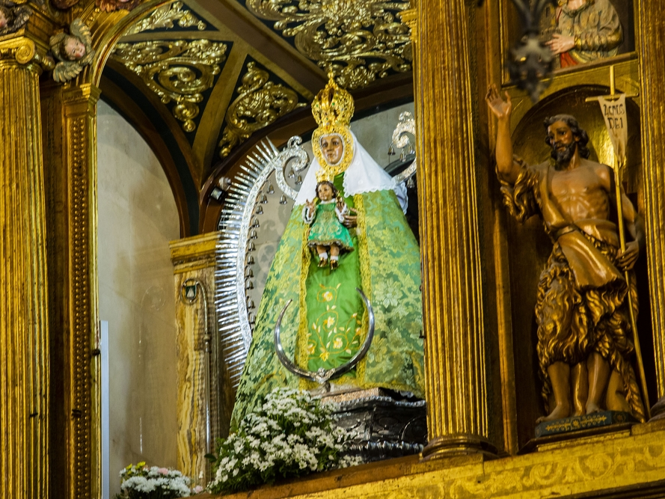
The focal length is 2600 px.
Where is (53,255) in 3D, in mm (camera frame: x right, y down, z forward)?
(-1554, 33, 14507)

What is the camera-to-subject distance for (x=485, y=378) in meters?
12.0

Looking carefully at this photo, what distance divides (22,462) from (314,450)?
1.83 metres

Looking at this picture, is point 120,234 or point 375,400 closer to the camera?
point 375,400

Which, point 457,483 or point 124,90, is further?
point 124,90

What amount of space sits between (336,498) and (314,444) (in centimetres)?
65

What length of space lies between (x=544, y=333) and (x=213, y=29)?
4.43 metres

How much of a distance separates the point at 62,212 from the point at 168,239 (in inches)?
87.6

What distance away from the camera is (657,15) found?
12.2 m

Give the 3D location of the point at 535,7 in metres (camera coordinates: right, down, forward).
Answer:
(1.02, -1.22, 13.12)

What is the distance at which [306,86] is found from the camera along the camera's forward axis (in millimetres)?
16653

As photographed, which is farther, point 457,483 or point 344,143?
point 344,143

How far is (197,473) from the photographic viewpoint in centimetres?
1554

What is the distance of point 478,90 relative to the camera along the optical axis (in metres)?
12.9

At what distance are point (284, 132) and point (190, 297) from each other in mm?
1289

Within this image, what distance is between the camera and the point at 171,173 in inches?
667

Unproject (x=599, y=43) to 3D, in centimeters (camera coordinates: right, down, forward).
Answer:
(131, -102, 1281)

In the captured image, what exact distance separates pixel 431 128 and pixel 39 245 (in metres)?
2.65

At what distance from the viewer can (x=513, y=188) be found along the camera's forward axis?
1246cm

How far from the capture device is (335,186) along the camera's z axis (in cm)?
1513

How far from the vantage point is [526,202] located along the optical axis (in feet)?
40.8
